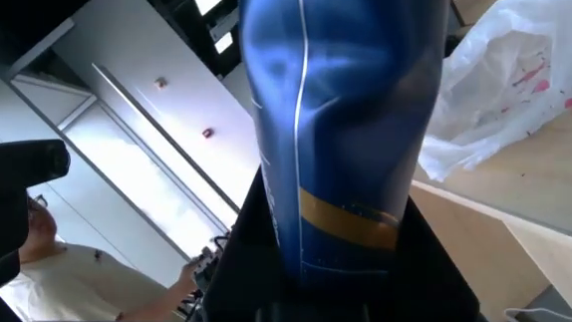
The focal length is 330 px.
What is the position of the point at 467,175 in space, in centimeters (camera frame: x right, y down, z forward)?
(25.5, 2.1, 45.1)

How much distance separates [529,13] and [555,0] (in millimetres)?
34

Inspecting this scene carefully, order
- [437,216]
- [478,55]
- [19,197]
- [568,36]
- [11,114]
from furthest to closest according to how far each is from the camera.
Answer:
[11,114], [437,216], [478,55], [568,36], [19,197]

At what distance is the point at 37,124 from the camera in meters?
2.001

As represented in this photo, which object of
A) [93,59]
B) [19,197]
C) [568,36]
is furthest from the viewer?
[93,59]

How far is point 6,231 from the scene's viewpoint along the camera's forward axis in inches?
7.73

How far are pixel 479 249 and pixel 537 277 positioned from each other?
24.9 centimetres

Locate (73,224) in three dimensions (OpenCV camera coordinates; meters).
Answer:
(-1.312, 0.394, 2.058)

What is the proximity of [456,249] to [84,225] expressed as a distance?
2082mm

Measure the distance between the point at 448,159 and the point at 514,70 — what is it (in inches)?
12.20

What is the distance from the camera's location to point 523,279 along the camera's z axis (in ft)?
4.080

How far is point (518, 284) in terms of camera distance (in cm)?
125.0

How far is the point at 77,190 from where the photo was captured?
2.081 meters

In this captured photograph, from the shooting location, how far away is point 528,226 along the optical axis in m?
0.319

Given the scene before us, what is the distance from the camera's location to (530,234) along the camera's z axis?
12.75 inches

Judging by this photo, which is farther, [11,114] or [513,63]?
[11,114]

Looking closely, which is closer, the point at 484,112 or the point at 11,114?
the point at 484,112

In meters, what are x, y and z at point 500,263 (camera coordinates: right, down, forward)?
(0.828, 0.397, 1.235)

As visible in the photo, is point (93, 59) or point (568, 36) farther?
point (93, 59)

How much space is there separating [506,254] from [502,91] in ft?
3.052

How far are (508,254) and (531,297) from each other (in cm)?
21.5

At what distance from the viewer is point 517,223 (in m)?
0.335

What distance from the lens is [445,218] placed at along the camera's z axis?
4.005 ft
